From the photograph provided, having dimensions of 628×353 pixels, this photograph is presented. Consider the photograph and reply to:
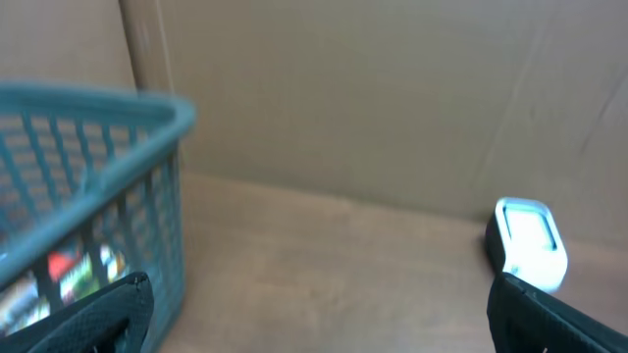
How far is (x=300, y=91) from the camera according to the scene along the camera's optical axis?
1.958 feet

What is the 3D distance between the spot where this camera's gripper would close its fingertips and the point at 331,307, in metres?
0.39

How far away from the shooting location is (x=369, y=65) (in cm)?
54.3

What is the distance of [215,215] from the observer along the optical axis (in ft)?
2.00

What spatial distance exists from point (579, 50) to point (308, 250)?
1.683ft

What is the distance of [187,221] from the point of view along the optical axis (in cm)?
59.3

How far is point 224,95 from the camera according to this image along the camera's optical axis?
2.097ft

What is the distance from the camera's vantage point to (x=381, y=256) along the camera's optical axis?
53.9 cm

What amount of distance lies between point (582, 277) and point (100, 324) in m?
0.67

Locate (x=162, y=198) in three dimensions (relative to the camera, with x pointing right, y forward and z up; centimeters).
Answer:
(-15.2, 31.3, -2.1)

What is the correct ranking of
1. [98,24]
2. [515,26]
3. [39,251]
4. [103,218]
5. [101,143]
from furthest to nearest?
[98,24] → [515,26] → [101,143] → [103,218] → [39,251]

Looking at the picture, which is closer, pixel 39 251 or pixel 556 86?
pixel 39 251

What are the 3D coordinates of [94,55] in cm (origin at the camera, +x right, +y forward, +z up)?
(-40.1, 57.1, 22.1)

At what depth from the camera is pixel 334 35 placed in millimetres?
532

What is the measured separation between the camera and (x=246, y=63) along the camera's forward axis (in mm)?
594

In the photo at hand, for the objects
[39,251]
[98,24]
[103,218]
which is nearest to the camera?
[39,251]

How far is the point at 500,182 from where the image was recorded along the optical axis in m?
0.59

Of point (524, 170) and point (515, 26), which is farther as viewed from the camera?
point (524, 170)

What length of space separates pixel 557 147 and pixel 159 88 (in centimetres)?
76.7

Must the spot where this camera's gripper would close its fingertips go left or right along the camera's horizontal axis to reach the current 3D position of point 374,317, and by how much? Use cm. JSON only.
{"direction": "right", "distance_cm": 8.2}

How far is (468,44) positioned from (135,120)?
481mm

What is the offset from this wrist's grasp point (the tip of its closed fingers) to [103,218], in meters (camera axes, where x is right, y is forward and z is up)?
(-0.159, 0.142, 0.003)

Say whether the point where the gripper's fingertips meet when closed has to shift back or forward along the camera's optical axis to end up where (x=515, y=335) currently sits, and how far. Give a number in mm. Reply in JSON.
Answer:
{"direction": "back", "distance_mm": 24}

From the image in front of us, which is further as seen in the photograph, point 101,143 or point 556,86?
point 556,86

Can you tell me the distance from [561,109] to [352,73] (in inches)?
13.52

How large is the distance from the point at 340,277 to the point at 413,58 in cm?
37.3

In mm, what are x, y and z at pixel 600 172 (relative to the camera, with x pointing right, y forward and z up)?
(490, 543, 10)
